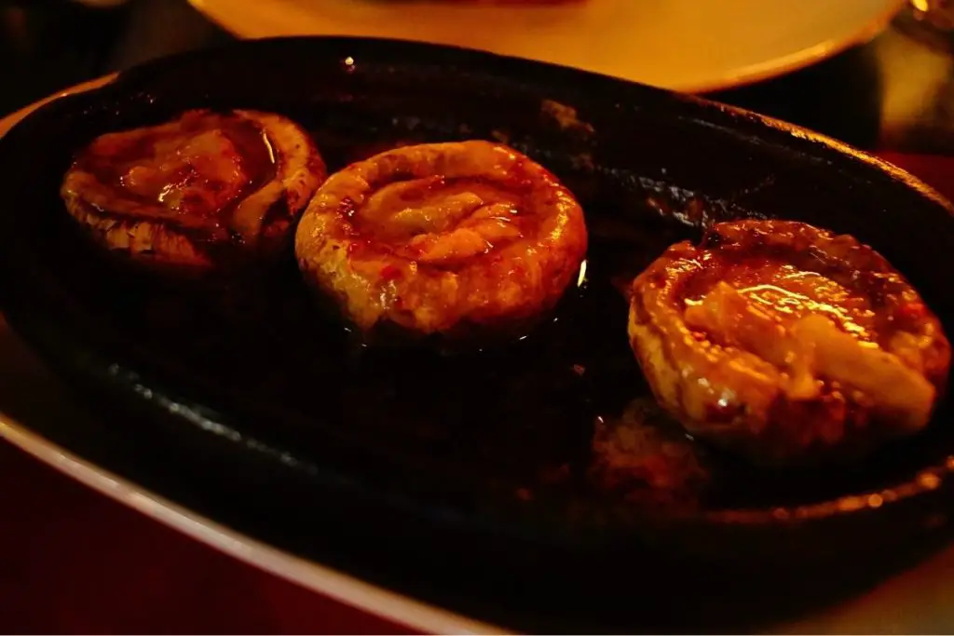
Tell me the distance from the camera to the roasted mushroom cap at <442, 238>. Answer in m.

0.250 meters.

Tell me the distance from the camera to the spot at <756, 414>. Answer in m.

0.222 meters.

Tell me how far into the scene the spot at <24, 187> sits, measured from the camera. Answer in m.

0.252 meters.

How far into the scene is the spot at <832, 184>, counting from the camera? Answer in m.

0.260 meters.

